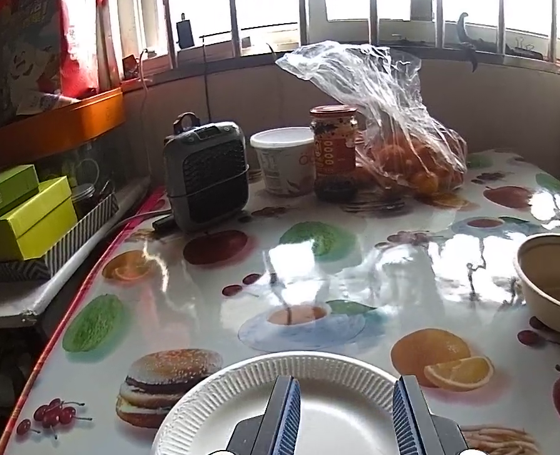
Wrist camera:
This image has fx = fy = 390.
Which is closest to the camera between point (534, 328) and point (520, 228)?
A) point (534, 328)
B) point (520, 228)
A

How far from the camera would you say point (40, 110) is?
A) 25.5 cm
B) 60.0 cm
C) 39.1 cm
B

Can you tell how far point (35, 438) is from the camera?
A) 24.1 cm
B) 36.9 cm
A

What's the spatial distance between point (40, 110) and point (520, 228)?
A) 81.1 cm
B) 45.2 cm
A

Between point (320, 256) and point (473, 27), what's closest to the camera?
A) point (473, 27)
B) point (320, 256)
B

